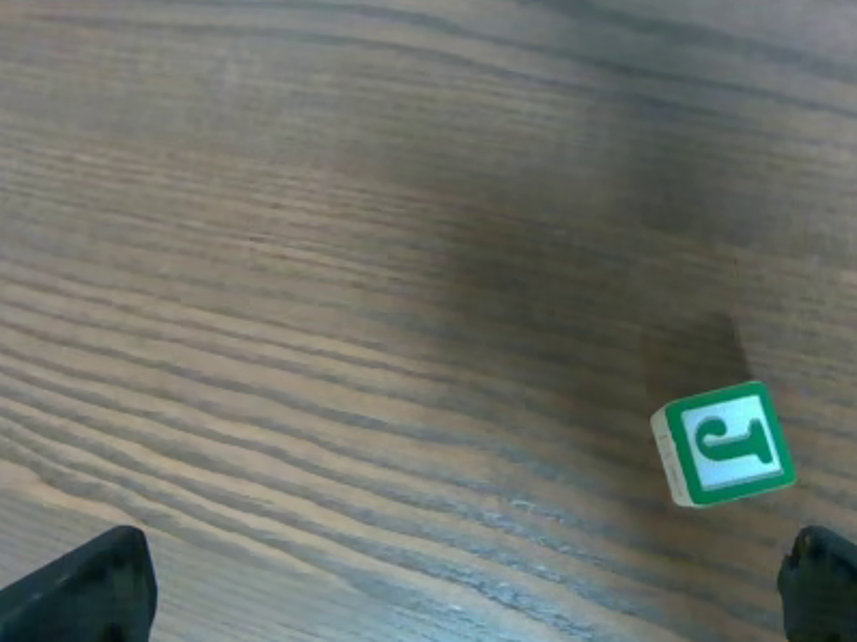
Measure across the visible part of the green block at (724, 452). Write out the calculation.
True size ≈ 3.0 cm
Edges: (708, 392), (736, 498)
Apparent size = √((736 - 708)² + (498 - 392)²) = 110 px
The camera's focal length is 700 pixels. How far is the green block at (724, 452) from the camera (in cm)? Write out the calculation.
Distance = focal length · true size / apparent size = 700 · 3.0 / 110 = 19.1 cm
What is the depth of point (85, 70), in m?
0.291
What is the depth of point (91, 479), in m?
0.250
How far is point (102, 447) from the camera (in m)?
0.252
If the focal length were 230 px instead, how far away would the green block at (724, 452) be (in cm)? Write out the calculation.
Distance = focal length · true size / apparent size = 230 · 3.0 / 110 = 6.3 cm
